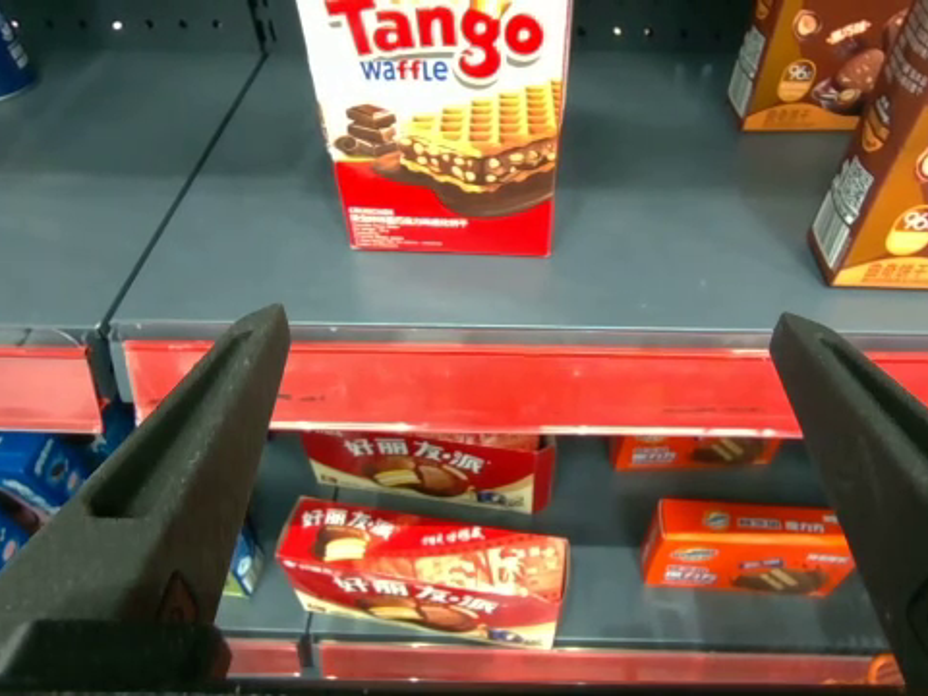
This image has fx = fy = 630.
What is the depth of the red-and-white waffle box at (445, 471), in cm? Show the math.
True size: about 26.6 cm
Edges: (313, 468), (551, 474)
Apparent size = sqrt((551 - 313)^2 + (474 - 468)^2) = 238 px
Depth = focal length * true size / apparent size = 630 * 26.6 / 238 = 70.4 cm
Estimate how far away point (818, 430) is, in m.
0.106
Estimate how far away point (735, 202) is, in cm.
36.3
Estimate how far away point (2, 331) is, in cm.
28.5
